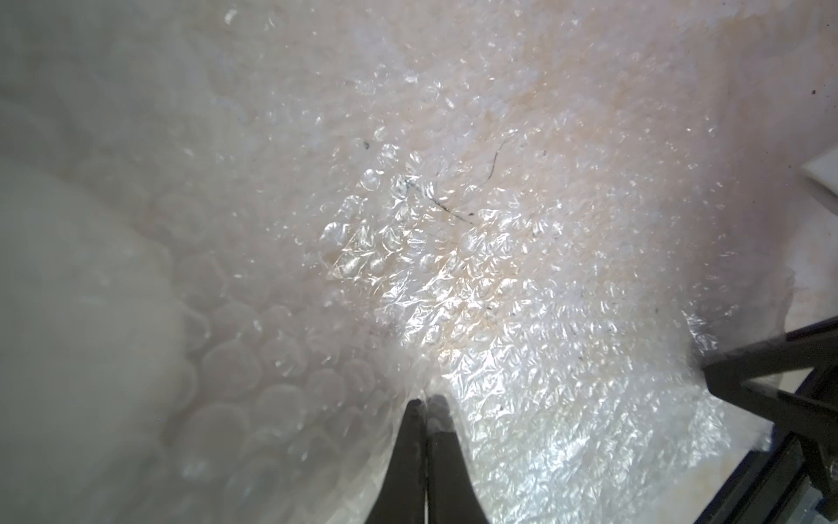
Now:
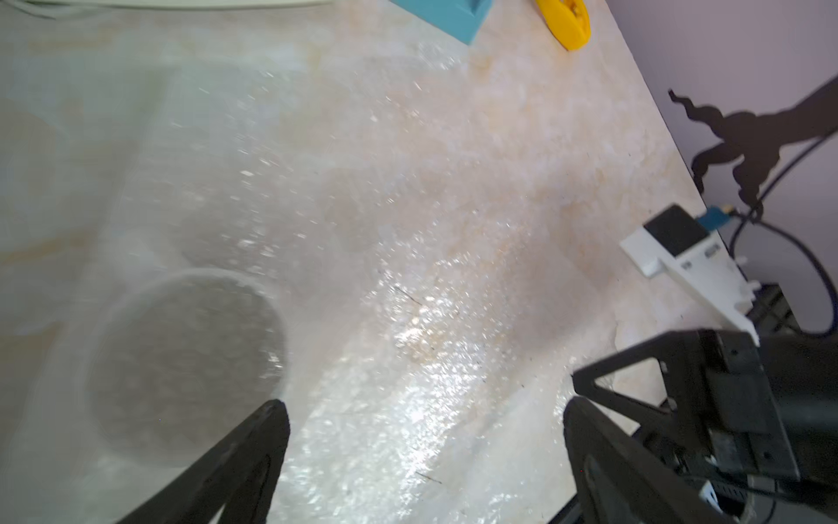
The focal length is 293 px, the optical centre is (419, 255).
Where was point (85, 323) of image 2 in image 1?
out of view
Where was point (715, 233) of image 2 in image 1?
moved
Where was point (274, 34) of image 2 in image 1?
out of view
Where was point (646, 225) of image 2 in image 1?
moved
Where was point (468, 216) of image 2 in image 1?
[557, 26]
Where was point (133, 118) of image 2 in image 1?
out of view
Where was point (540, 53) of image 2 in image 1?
out of view
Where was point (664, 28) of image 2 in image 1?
out of view
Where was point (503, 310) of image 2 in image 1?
[618, 227]
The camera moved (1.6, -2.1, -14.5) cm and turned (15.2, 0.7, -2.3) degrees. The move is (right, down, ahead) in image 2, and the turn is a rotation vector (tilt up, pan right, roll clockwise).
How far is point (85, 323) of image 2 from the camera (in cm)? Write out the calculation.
Match in image 1: out of view, so can't triangulate
Estimated depth ≈ 18.5 cm
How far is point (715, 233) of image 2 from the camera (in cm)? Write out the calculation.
Match in image 1: it moved, so can't triangulate
Estimated depth ≈ 19.9 cm
